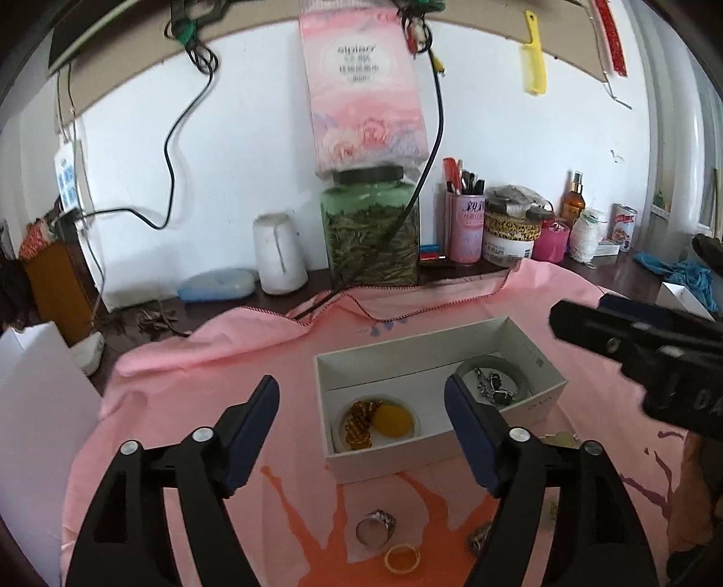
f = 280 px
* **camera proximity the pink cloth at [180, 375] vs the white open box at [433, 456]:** white open box
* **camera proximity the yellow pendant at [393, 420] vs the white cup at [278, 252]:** yellow pendant
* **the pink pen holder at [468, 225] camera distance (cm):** 40.2
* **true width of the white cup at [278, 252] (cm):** 6.9
